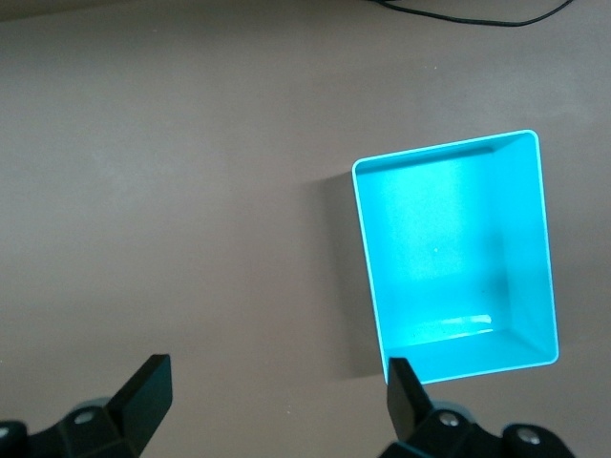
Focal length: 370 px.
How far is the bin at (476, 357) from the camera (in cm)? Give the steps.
Real span ≈ 25.1 cm
Opposite edges: (369, 273), (549, 245)
Span in the image = sqrt((549 - 369)^2 + (273 - 245)^2) = 182 px
Depth = focal length * real span / span in the image = 370 * 25.1 / 182 = 51.0 cm
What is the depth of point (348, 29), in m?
0.542
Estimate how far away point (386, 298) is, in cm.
59.3
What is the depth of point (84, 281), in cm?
59.9
